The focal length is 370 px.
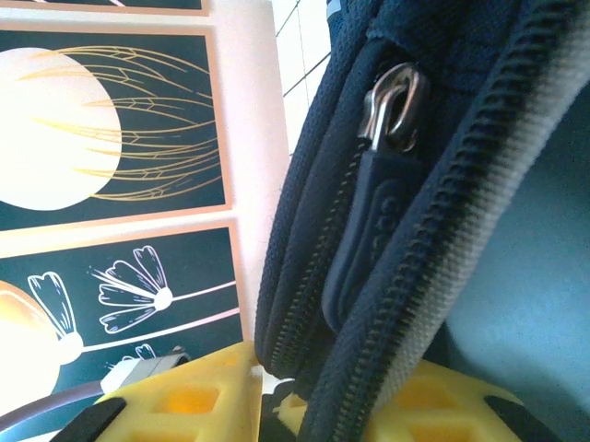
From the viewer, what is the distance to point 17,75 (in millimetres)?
564

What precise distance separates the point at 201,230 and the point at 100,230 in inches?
6.62

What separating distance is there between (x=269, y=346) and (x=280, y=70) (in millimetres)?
611

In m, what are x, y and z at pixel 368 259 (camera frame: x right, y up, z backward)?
(0.014, -0.006, -0.067)

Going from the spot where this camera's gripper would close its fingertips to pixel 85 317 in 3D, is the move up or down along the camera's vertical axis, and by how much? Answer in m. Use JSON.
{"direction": "down", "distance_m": 0.123}

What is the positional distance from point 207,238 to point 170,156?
0.161 metres

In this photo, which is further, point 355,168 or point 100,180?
point 100,180

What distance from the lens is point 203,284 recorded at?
67.4 cm

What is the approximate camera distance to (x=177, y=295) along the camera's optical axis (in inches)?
26.03

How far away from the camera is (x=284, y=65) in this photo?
59.2 cm

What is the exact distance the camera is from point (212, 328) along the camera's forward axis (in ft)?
2.248

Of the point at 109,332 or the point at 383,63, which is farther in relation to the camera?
the point at 109,332

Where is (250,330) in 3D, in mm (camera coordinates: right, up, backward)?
(-86, -204, -707)

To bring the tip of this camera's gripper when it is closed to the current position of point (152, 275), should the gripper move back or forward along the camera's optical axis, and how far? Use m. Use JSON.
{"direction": "forward", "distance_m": 0.553}

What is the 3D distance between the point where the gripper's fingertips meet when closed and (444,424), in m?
0.042

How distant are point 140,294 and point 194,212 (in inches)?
6.81

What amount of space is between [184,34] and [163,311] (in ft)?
1.624

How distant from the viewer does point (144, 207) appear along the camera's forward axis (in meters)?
0.635

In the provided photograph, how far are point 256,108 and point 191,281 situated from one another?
343 mm

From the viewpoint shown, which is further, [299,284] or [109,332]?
[109,332]

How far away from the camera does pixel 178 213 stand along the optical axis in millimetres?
653

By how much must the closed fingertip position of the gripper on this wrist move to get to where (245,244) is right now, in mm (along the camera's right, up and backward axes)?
(-95, -3, -597)

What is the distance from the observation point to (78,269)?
60.8 centimetres

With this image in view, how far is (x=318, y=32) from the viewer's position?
1.508ft

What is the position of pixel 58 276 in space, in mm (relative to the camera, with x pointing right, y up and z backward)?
(-392, -86, -599)
